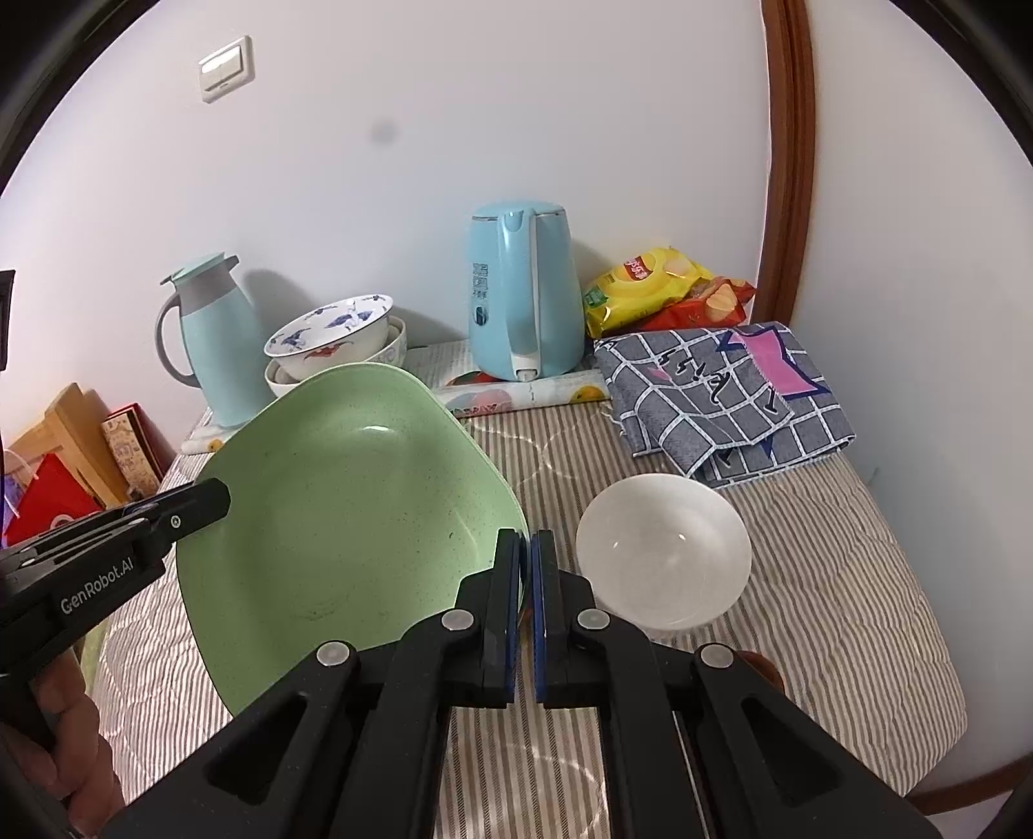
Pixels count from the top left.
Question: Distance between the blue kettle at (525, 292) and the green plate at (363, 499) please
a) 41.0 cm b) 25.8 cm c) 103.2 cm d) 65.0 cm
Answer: b)

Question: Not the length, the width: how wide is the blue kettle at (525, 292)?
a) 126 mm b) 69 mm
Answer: a)

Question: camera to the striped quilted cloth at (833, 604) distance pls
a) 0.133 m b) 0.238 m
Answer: b)

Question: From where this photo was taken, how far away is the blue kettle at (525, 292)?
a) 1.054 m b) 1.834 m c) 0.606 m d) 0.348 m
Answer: d)

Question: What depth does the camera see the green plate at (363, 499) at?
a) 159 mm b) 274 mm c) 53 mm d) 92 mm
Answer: a)

